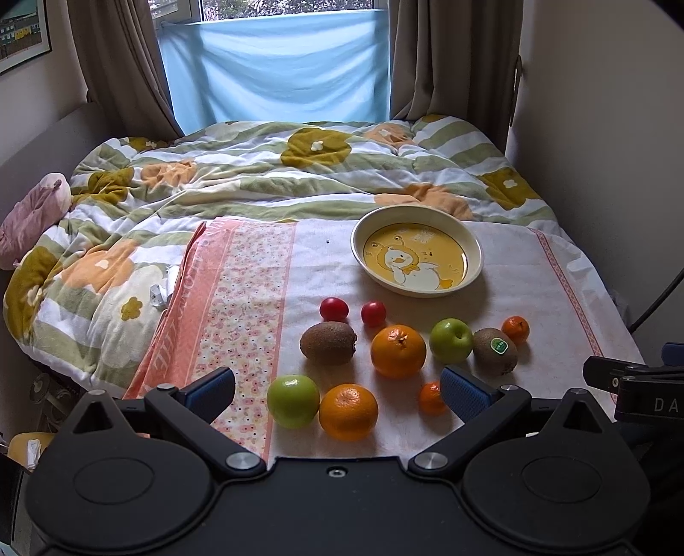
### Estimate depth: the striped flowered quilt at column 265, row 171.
~103 centimeters

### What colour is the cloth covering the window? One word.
Blue

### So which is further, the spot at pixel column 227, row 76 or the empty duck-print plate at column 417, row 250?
The spot at pixel column 227, row 76

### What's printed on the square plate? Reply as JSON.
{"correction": "The plate is round, not square.", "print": "a white cartoon animal on yellow"}

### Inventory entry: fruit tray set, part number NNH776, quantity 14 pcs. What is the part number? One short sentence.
The part number is NNH776.

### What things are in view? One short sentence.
There are oranges, apples, kiwis, small red fruits, a plate, a cloth, a quilt, curtains and a black gripper.

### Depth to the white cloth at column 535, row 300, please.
~42 centimeters

